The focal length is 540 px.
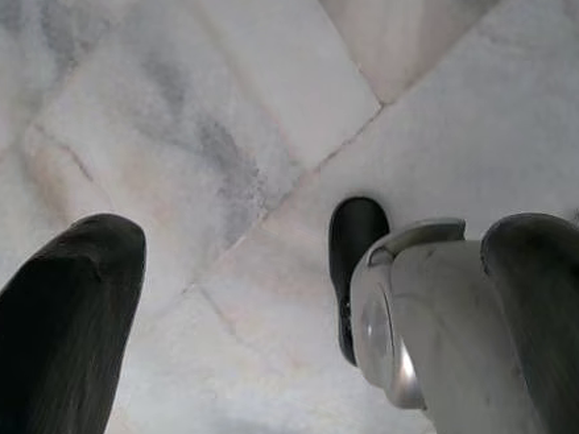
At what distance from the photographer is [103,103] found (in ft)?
2.02

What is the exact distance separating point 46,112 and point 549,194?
1.915ft

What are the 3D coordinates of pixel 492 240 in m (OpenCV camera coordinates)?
(0.038, 0.004, 0.100)

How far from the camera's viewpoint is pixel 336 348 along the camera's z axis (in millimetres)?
625

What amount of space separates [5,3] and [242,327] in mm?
469

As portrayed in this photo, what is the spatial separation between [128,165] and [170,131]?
6.5cm

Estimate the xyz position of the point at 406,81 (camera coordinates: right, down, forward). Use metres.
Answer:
(0.130, -0.151, 0.590)

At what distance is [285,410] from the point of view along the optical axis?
63.9cm

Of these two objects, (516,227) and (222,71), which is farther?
(222,71)

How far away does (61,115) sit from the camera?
0.62m

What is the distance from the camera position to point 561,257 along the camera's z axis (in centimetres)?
8.0

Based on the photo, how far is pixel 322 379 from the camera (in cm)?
63.2

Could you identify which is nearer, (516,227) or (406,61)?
(516,227)

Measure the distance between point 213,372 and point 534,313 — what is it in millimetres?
597

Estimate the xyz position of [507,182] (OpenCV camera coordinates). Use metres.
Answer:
(0.242, -0.038, 0.595)

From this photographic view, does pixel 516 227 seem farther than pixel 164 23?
No

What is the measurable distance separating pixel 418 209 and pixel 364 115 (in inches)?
4.79

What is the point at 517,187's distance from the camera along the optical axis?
0.59m

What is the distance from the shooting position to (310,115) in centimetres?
60.1

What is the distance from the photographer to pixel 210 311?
63.2cm

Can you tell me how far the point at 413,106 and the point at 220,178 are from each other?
23.2 cm
